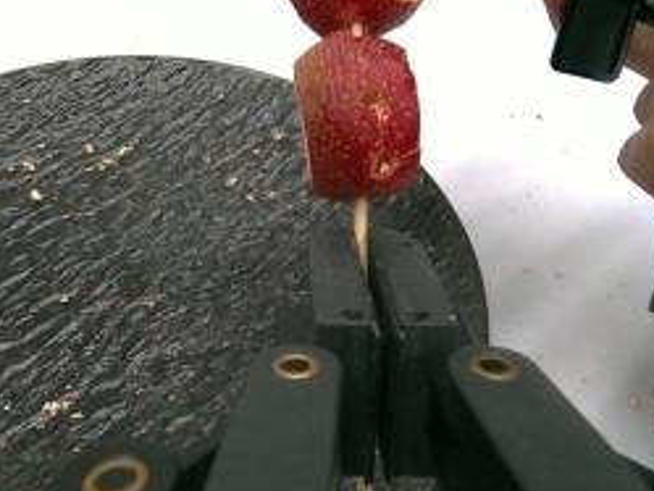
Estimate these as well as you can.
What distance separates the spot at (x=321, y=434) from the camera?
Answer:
60 millimeters
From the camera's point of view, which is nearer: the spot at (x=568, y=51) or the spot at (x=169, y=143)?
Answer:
The spot at (x=568, y=51)
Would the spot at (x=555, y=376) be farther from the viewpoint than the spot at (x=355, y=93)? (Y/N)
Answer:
Y
